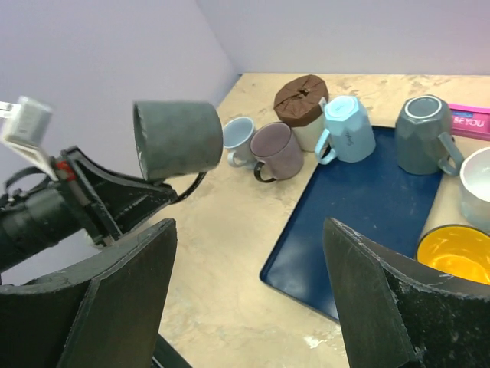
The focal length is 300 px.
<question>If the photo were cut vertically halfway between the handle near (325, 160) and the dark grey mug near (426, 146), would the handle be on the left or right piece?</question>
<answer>left</answer>
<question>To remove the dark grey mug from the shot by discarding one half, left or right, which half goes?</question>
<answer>right</answer>
